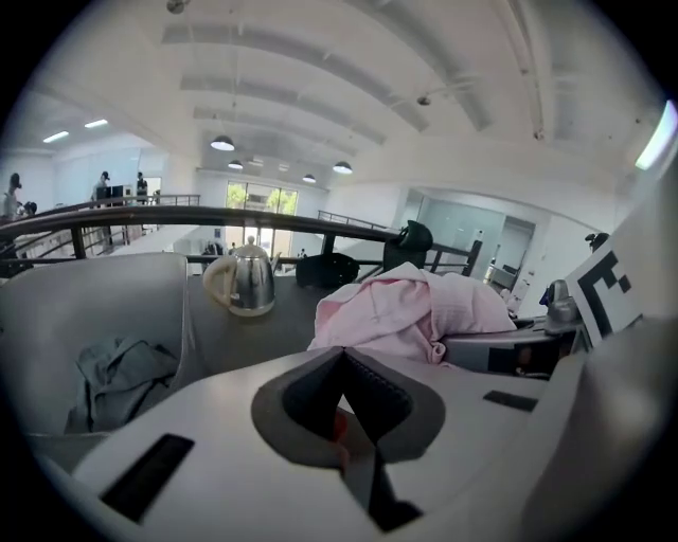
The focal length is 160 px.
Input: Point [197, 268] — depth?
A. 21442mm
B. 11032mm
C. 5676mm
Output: C
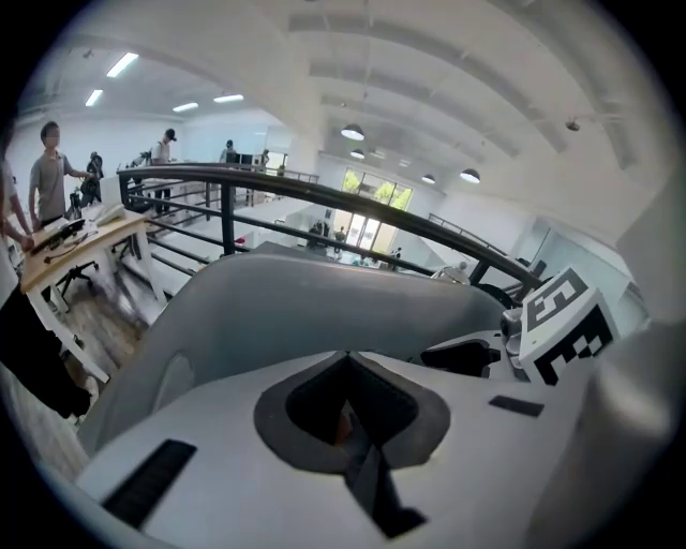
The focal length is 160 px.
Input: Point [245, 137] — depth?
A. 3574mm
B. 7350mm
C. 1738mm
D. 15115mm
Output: A
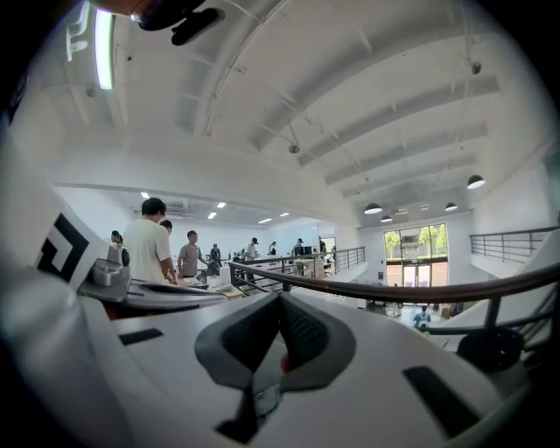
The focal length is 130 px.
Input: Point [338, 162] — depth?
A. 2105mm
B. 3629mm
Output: B
